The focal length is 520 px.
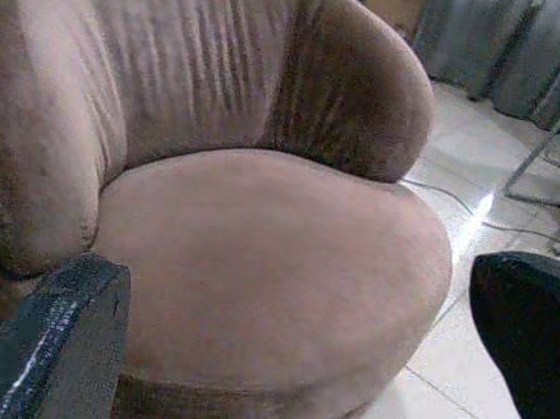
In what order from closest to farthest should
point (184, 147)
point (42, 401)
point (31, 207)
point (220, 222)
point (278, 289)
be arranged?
point (42, 401) < point (31, 207) < point (278, 289) < point (220, 222) < point (184, 147)

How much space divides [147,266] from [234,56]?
1.538 ft

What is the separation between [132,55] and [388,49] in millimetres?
472

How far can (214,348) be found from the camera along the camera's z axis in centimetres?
56.5

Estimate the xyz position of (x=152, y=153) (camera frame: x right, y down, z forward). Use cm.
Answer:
(-22.2, -9.6, 89.7)

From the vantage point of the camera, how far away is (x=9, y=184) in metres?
0.53

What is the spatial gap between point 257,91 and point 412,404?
2.272 ft

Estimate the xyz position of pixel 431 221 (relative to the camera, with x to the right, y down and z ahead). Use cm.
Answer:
(27.3, 2.3, 94.1)

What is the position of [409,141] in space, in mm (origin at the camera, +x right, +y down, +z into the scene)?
(249, -131, 1006)

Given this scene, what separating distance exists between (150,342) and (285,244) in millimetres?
243

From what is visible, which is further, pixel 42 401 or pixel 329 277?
pixel 329 277

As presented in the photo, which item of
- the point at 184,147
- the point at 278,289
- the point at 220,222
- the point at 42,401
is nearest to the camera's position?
the point at 42,401

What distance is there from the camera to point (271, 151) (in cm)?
103.8

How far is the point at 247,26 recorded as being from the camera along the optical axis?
0.95m

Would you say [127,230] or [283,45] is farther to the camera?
[283,45]

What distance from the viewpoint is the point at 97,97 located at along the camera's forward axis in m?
0.74

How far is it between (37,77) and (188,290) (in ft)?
0.97

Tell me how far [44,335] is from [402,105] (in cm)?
97.5

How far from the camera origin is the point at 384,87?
981mm

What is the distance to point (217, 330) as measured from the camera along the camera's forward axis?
0.58m

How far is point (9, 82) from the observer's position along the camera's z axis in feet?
1.77

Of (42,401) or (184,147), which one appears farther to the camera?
(184,147)

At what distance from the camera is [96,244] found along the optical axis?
26.70 inches
